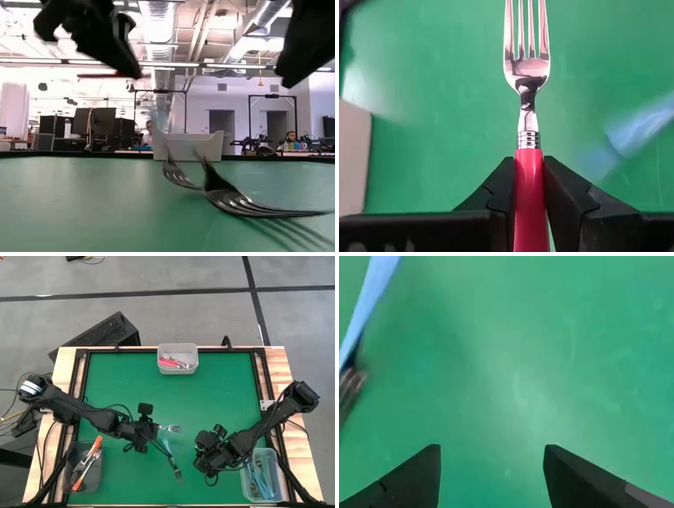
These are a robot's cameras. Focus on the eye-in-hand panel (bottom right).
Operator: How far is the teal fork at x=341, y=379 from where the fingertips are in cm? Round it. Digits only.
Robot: 16
